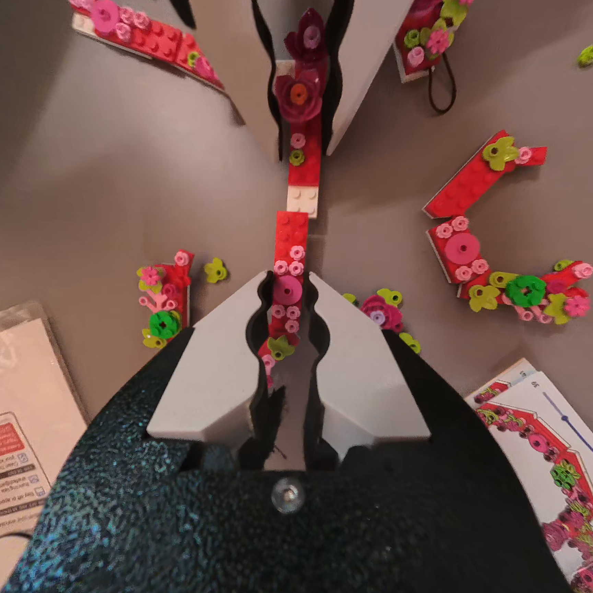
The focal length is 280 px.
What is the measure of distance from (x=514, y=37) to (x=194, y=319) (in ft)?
0.753

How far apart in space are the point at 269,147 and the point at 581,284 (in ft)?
0.602

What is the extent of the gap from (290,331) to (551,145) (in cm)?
16.9

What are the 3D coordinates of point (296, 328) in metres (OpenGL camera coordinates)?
(-0.001, -0.018, -0.150)

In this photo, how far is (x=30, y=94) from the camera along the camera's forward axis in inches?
6.34

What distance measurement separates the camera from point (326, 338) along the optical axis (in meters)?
0.094

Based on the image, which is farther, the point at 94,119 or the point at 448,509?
the point at 94,119

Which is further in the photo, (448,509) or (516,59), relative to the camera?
(516,59)

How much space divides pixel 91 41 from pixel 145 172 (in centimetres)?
7.8

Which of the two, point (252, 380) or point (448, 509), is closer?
point (448, 509)

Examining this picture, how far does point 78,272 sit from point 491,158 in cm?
24.1

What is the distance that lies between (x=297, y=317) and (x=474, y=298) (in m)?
0.093

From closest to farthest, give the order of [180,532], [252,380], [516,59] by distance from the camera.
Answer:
[180,532], [252,380], [516,59]

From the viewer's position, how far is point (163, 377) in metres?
0.075

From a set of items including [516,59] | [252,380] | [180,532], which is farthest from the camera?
[516,59]

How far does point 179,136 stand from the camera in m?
0.161

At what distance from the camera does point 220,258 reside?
166 mm

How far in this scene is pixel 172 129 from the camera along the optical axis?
16.0 centimetres

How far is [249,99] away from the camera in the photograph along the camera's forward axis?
0.353 feet

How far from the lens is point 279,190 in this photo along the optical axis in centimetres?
16.2

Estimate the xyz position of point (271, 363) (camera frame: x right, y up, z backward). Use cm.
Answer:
(-1.4, -3.7, -15.2)

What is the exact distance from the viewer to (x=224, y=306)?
0.105 m

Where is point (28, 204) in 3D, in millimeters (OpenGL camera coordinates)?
(-168, 57, -167)
